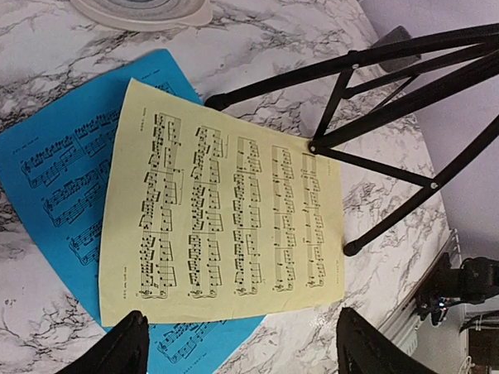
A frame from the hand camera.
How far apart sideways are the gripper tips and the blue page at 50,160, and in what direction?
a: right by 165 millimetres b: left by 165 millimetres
b
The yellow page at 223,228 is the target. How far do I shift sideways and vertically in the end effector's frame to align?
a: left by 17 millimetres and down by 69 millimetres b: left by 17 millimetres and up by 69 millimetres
a
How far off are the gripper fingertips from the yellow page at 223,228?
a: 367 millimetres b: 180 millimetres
b
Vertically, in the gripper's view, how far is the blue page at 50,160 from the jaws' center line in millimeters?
up by 18 millimetres
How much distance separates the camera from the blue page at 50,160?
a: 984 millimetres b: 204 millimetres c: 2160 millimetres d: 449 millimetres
b
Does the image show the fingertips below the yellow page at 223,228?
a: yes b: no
a
